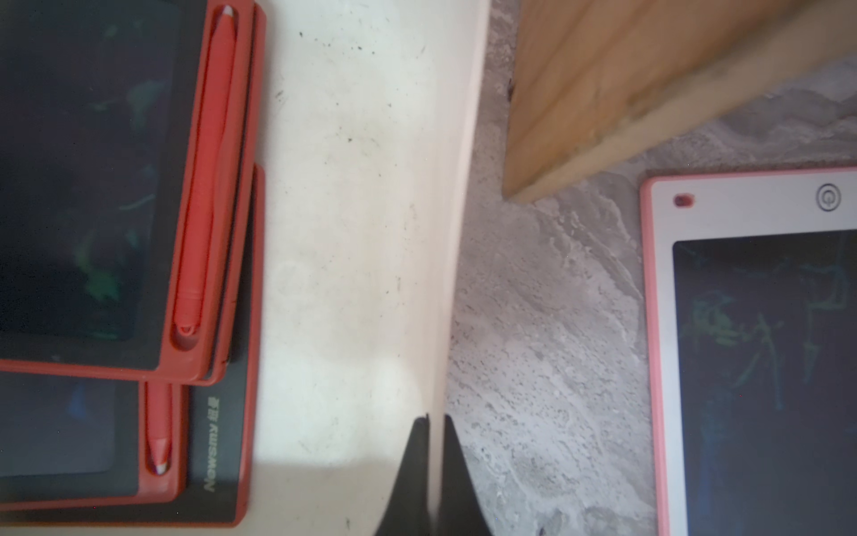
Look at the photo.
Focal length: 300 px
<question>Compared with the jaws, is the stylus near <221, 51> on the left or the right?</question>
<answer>left</answer>
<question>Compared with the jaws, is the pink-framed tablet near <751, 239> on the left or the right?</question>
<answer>right</answer>
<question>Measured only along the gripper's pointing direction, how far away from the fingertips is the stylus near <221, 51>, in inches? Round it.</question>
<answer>3 inches</answer>
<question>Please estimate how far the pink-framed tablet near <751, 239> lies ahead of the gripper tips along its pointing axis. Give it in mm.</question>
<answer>74 millimetres</answer>
